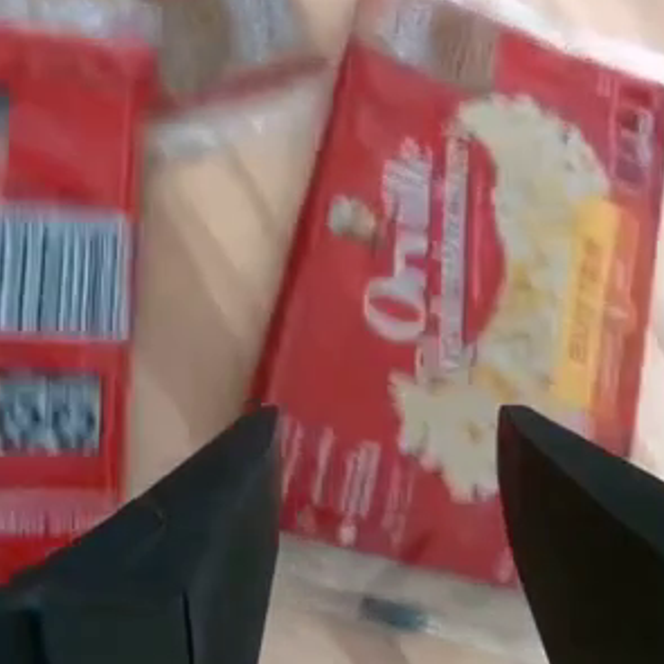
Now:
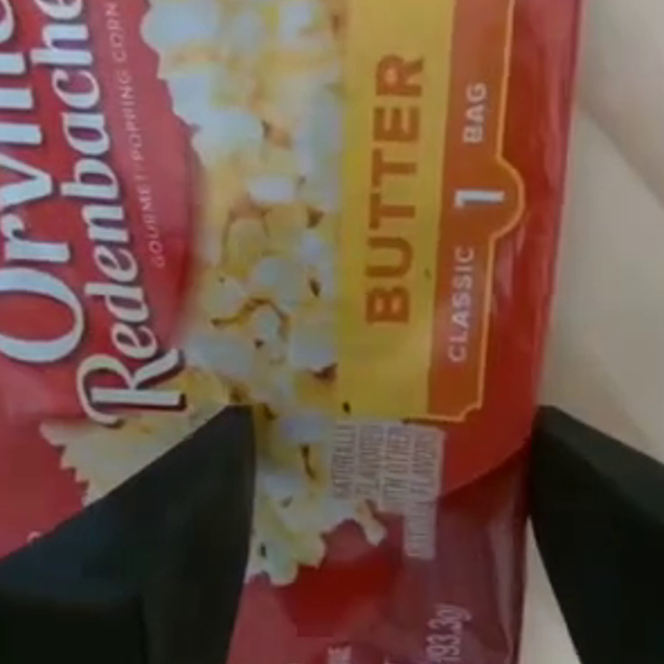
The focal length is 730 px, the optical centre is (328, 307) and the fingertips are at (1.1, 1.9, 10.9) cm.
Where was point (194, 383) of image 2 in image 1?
[479, 371]
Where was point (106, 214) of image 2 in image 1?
[454, 270]
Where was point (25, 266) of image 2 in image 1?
[401, 284]
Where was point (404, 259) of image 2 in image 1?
[586, 332]
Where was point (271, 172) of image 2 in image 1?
[538, 274]
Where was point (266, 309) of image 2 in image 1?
[523, 339]
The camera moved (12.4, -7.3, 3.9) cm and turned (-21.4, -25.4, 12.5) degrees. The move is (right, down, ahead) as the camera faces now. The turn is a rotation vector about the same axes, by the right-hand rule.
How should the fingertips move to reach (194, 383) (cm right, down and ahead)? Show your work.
Same point in image 1: (479, 371)
Lens distortion: small
Without the rotation = (479, 371) rotated by (21.4, 25.4, -12.5) degrees = (881, -18)
Shift in x = 881 − 194 = 687 px
Pixels from centre = 881 − 328 = 553 px
Depth = (focal length × move right − pixels from centre × move ahead) / shift = (730 × 12.4 − 553 × 3.9) / 687 = (9052 − 2156.7) / 687 = 6895.3 / 687 = 10.0 cm
Right of the camera = (x − centre x) × depth / focal length = (194 − 328) × 10.0 / 730 = -1.8 cm
Down from the camera = (y − centre y) × depth / focal length = (383 − 307) × 10.0 / 730 = 1.0 cm
From the fingertips = (right, down, depth) − fingertips = (-1.8, 1.0, 10.0) − (1.1, 1.9, 10.9) = (-2.9, -0.9, -0.9) cm
Between the fingers? maybe
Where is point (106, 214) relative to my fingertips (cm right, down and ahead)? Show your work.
Same point in image 1: (454, 270)
Lens distortion: small
Without the rotation = (454, 270) rotated by (21.4, 25.4, -12.5) degrees = (833, -149)
Shift in x = 833 − 106 = 727 px
Pixels from centre = 833 − 328 = 505 px
Depth = (focal length × move right − pixels from centre × move ahead) / shift = (730 × 12.4 − 505 × 3.9) / 727 = (9052 − 1969.5) / 727 = 7082.5 / 727 = 9.7 cm
Right of the camera = (x − centre x) × depth / focal length = (106 − 328) × 9.7 / 730 = -2.9 cm
Down from the camera = (y − centre y) × depth / focal length = (214 − 307) × 9.7 / 730 = -1.2 cm
From the fingertips = (right, down, depth) − fingertips = (-2.9, -1.2, 9.7) − (1.1, 1.9, 10.9) = (-4.0, -3.1, -1.2) cm
Between the fingers? no
